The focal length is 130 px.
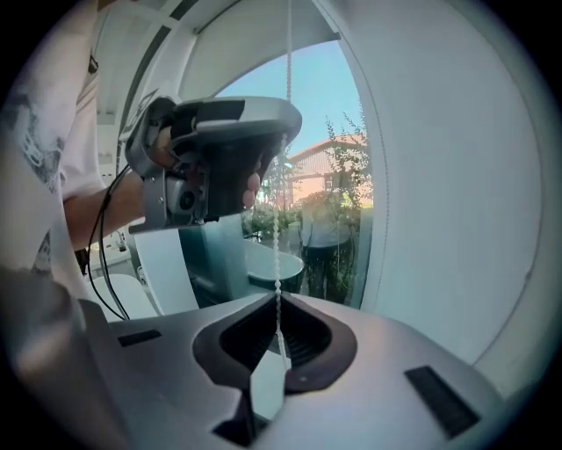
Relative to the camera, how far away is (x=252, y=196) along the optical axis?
0.452ft

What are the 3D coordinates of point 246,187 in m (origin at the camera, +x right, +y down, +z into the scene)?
(-0.036, -0.042, 0.135)

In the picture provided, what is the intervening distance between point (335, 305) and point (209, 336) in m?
0.062

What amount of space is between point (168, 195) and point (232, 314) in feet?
0.449

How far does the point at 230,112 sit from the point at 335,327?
169 mm

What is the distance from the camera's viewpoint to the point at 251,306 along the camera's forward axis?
0.064 metres

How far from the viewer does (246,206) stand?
0.142 meters

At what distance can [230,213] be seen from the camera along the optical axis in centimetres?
14.7

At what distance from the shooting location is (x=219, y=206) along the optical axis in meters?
0.144

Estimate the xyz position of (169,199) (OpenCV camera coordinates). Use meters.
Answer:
(-0.118, -0.029, 0.115)

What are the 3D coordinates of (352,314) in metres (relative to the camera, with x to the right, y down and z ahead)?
(0.035, 0.042, 0.052)

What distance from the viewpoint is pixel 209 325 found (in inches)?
1.71

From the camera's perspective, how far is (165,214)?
11.6 centimetres

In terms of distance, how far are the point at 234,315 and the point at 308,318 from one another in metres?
0.036

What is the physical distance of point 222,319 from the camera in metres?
0.049

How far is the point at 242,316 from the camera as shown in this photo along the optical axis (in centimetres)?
5.4
